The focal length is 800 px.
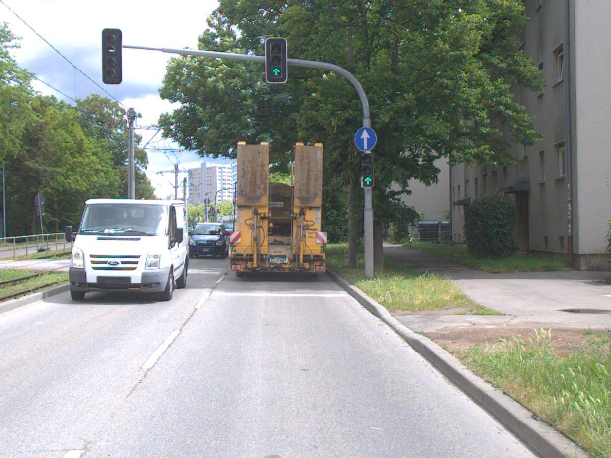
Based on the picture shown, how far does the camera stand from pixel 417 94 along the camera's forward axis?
1988 cm

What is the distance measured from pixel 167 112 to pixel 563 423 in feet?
84.8

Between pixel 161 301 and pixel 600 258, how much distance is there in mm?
12984

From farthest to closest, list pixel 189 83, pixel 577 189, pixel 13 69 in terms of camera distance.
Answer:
pixel 13 69, pixel 189 83, pixel 577 189

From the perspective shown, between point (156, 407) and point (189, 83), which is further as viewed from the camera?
point (189, 83)

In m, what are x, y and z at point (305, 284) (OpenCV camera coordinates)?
(0.00, 1.32, 20.10)

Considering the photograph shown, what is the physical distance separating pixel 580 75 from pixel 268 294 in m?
11.1

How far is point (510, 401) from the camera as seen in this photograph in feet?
21.5

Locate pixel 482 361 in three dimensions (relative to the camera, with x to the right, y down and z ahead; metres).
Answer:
(1.82, 1.31, 8.28)

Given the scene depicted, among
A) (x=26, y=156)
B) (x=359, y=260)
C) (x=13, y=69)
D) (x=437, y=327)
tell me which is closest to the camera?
(x=437, y=327)

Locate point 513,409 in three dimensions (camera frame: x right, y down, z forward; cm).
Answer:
(166, 138, 641)

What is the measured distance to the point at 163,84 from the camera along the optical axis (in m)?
30.1

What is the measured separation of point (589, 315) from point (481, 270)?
10008 mm

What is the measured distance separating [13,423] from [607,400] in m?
4.45

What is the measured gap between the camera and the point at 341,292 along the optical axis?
17.9m

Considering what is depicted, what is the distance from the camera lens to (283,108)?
2839 cm

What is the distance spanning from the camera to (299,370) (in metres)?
8.45

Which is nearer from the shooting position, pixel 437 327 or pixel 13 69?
pixel 437 327

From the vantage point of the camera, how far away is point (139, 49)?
2001 cm

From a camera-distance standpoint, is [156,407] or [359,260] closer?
[156,407]

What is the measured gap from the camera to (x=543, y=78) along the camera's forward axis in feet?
87.2

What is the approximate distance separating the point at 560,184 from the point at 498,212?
6.78 ft

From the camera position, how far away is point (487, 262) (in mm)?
23856
